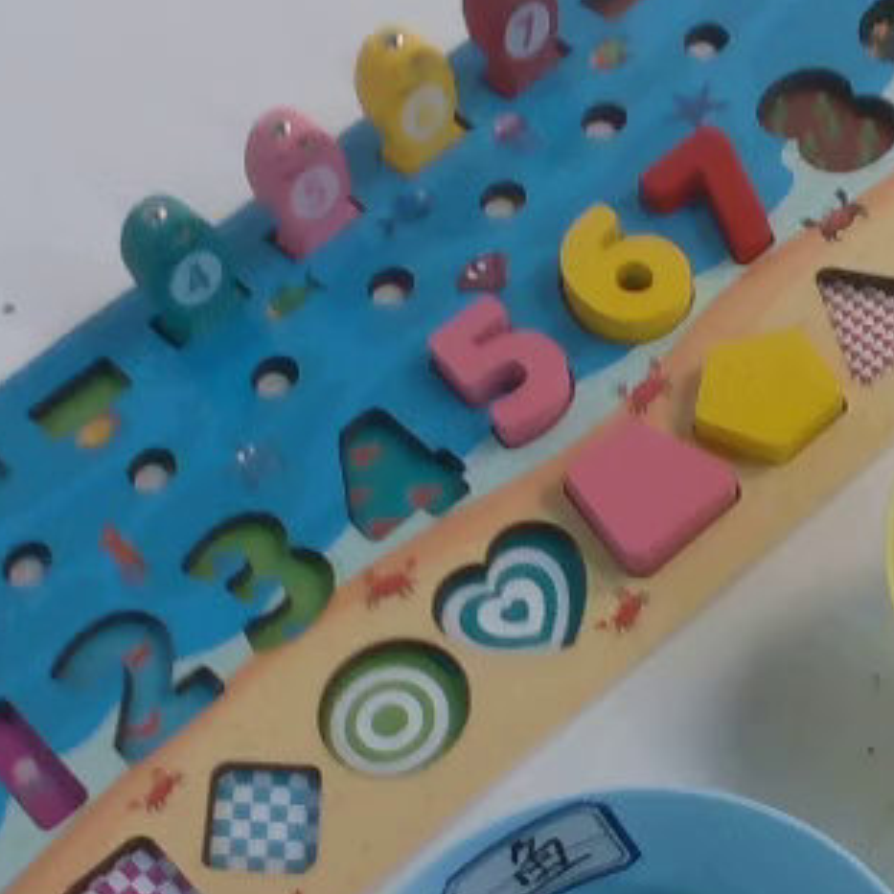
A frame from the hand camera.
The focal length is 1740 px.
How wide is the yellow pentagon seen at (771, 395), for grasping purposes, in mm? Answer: 33mm
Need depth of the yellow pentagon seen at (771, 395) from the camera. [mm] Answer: 407mm
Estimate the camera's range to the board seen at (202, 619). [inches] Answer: 16.2in
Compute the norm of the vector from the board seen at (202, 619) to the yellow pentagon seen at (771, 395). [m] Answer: 0.143m
